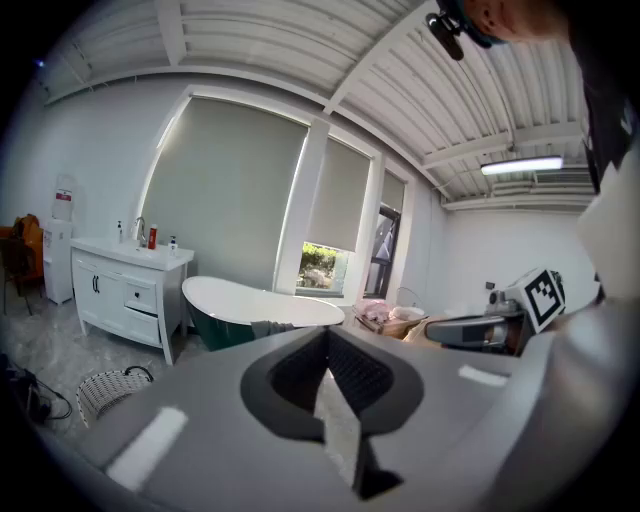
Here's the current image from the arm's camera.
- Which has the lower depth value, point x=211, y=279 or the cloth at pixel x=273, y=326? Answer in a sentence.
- Comparing point x=211, y=279 and the cloth at pixel x=273, y=326, the smaller distance from the camera belongs to the cloth at pixel x=273, y=326.
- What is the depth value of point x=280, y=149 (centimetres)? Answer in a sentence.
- The depth of point x=280, y=149 is 144.6 centimetres.
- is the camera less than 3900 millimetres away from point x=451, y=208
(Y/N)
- Y.
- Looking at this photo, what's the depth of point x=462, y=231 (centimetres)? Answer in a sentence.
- From the viewpoint of this photo, point x=462, y=231 is 243.8 centimetres away.
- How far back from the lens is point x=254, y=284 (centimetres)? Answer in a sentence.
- The distance between the lens and point x=254, y=284 is 147.0 centimetres.
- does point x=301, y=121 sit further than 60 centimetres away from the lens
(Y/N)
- Y.
